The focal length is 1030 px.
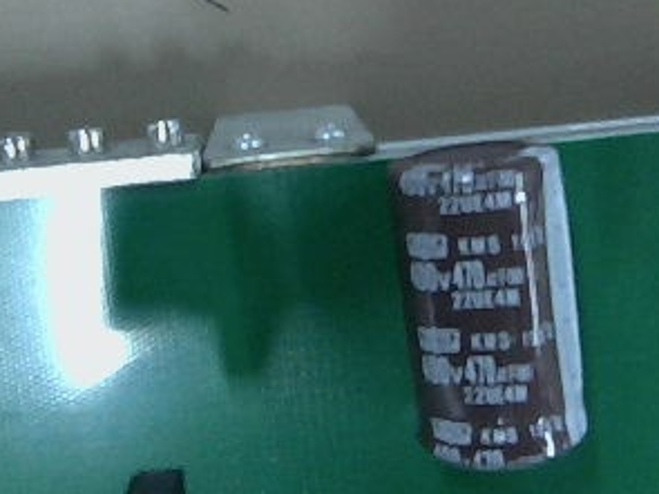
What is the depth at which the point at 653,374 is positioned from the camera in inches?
8.25

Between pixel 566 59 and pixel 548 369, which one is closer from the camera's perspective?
pixel 548 369

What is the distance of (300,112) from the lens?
0.259 meters

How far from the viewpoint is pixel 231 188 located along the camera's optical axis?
196 millimetres

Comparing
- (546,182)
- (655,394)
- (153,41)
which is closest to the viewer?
(546,182)

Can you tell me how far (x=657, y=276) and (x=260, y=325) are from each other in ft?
0.259

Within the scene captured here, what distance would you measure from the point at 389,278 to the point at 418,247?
1.3cm

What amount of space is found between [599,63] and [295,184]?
4.20 inches

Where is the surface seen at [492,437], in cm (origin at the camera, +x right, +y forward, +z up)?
(3.0, 19.6, -3.5)

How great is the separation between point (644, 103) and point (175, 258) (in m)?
0.136

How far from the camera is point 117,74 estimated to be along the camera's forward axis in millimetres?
257

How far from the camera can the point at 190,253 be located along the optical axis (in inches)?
7.79

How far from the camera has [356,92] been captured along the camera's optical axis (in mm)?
261

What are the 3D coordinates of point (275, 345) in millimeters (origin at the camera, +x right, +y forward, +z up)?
(-10, 203, -19)

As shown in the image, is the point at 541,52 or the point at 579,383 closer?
the point at 579,383

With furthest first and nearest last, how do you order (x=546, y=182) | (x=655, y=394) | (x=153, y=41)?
(x=153, y=41) > (x=655, y=394) > (x=546, y=182)

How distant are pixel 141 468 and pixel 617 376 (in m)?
0.095

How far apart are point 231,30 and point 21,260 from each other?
0.089 m

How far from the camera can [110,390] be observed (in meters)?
0.202

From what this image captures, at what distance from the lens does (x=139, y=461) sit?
0.675 ft

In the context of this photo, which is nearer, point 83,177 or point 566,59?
point 83,177

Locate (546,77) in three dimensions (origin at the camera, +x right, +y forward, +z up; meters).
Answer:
(0.056, 0.262, 0.044)

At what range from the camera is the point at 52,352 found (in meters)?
0.200
